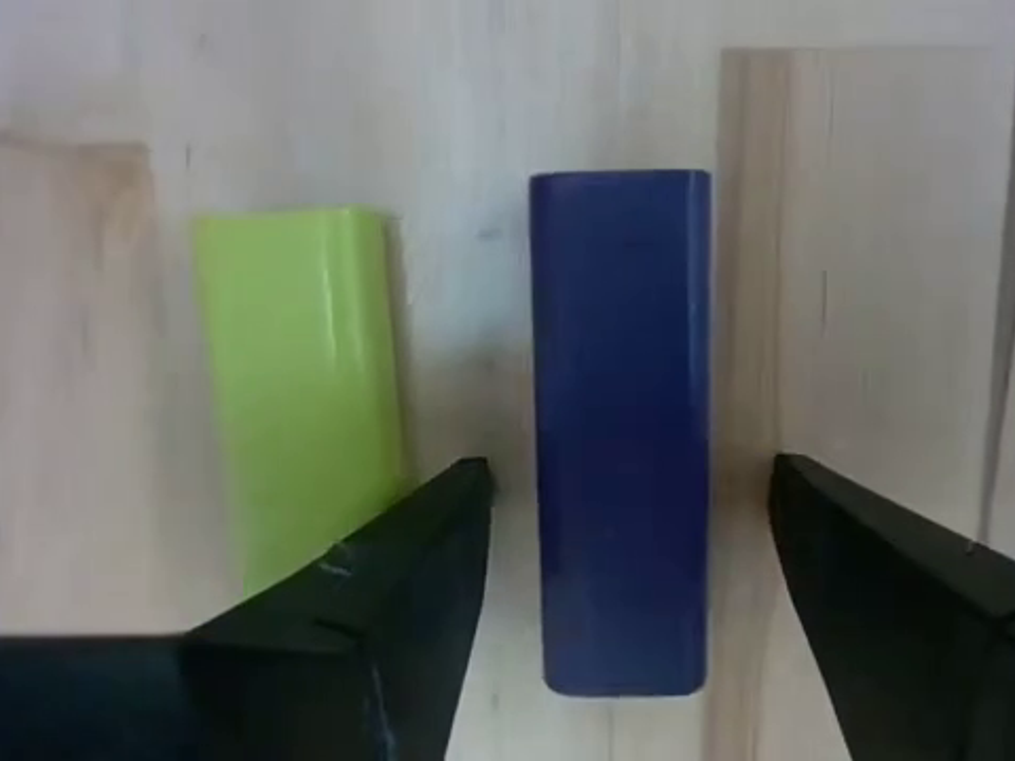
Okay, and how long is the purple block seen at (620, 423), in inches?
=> approx. 2.9 in
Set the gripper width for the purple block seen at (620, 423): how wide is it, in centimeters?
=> approx. 2.3 cm
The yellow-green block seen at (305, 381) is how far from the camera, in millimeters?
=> approx. 95 mm
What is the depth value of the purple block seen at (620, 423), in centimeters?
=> approx. 9.3 cm
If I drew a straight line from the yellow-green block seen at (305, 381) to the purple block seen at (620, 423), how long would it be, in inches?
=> approx. 1.7 in
